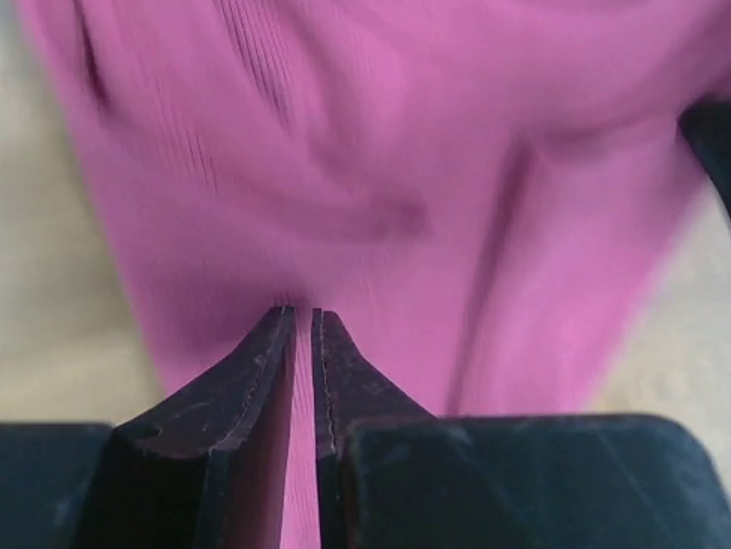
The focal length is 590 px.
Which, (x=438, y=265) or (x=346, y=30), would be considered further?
(x=438, y=265)

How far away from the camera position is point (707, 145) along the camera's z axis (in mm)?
174

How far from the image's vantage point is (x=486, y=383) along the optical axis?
0.21 metres

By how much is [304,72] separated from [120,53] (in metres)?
0.04

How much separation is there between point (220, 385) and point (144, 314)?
58 millimetres

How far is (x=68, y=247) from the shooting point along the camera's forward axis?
0.13m

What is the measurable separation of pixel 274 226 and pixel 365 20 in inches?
2.10

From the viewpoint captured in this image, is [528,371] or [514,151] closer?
[514,151]

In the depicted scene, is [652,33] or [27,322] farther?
[652,33]

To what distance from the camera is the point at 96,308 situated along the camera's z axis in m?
0.14

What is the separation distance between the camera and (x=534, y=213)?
182mm

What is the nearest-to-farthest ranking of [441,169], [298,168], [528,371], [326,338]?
[326,338]
[298,168]
[441,169]
[528,371]

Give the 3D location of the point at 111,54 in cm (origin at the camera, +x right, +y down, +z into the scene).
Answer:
(-4.9, -4.3, 10.8)

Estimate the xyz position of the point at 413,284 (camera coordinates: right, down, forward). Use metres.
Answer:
(0.014, 0.003, 0.178)

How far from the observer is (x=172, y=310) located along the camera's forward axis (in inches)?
5.66

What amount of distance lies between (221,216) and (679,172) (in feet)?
0.51

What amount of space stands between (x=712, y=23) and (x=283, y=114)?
0.445ft

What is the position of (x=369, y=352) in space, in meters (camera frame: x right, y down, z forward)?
(0.001, 0.024, 0.182)

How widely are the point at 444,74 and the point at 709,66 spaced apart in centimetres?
9.4

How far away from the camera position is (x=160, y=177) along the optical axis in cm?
12.6

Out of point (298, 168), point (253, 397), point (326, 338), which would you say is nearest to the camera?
point (253, 397)

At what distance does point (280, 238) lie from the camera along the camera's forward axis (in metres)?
0.15

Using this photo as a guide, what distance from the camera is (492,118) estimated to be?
16.1cm
